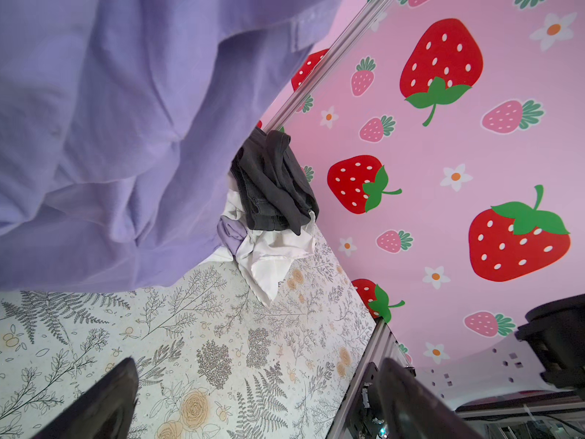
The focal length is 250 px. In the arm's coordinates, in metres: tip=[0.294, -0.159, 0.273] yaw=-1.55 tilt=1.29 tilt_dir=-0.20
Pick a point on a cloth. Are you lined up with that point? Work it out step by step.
Cloth: at (278, 198)
Spot straight below the gripper: (100, 437)
Gap right in the image: about 0.147 m
Gap up in the image: about 0.322 m
Image right, in the arm's axes = (cos(yaw), sin(yaw)) = (cos(-1.55), sin(-1.55)) = (0.021, -1.000)
Image up, in the arm's axes = (-sin(yaw), cos(yaw)) = (1.000, 0.021)
Move = gap right * image right + gap up * image up = 0.147 * (0.021, -1.000) + 0.322 * (1.000, 0.021) = (0.325, -0.140) m
New position = tip + move = (0.294, -0.159) + (0.325, -0.140) = (0.619, -0.299) m
Length of the move = sqrt(0.325^2 + (-0.140)^2) = 0.354 m
Lined up (within 0.02 m)? 0.354 >= 0.02, so no
